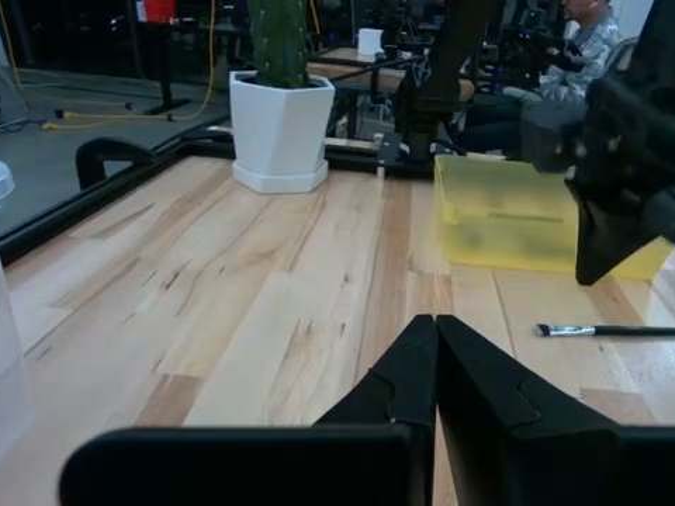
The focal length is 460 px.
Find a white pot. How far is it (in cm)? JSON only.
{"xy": [280, 117], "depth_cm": 55.9}
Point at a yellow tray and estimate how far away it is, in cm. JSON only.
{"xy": [509, 238], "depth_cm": 47.7}
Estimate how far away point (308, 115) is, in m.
0.578
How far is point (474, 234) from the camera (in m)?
0.477
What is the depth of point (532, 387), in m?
0.069
